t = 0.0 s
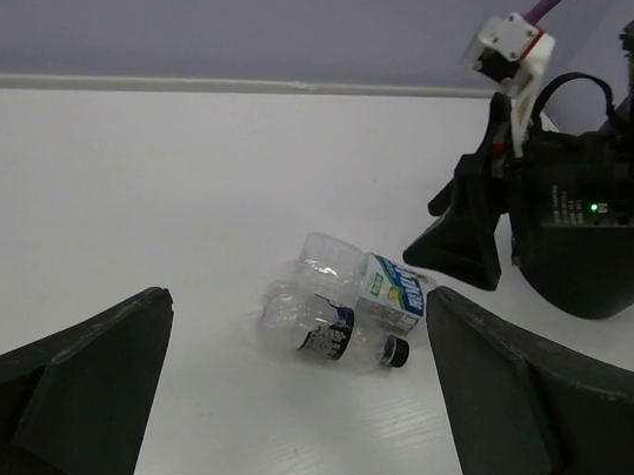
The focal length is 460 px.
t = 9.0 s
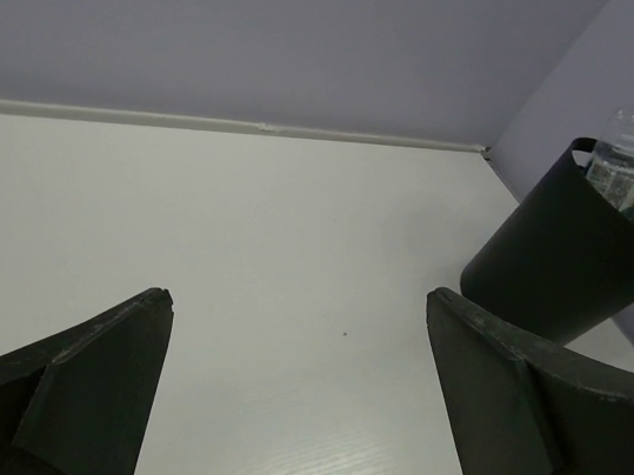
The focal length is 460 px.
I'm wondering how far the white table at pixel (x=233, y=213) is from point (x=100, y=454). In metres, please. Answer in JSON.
{"answer_m": 0.529}
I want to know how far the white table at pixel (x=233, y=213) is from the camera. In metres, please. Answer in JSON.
{"answer_m": 0.619}
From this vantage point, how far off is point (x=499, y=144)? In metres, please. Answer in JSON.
{"answer_m": 1.047}
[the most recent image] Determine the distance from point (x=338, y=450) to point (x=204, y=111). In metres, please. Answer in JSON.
{"answer_m": 0.550}
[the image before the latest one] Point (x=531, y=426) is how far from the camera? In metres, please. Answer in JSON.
{"answer_m": 0.080}
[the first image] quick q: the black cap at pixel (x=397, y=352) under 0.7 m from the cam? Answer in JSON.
{"answer": true}
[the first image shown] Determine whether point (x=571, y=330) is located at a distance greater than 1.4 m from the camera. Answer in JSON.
{"answer": false}
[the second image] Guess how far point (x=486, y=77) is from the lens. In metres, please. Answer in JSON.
{"answer_m": 0.887}
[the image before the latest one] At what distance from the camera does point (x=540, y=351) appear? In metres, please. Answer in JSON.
{"answer_m": 0.090}
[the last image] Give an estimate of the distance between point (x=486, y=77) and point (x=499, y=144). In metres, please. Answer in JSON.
{"answer_m": 0.208}
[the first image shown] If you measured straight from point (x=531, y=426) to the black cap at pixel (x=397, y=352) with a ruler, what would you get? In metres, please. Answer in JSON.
{"answer_m": 0.389}
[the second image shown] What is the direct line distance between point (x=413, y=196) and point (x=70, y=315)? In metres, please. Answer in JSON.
{"answer_m": 0.563}
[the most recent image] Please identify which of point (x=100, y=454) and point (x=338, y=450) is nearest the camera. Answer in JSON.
{"answer": "point (x=100, y=454)"}
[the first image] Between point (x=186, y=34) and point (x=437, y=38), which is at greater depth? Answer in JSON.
{"answer": "point (x=437, y=38)"}
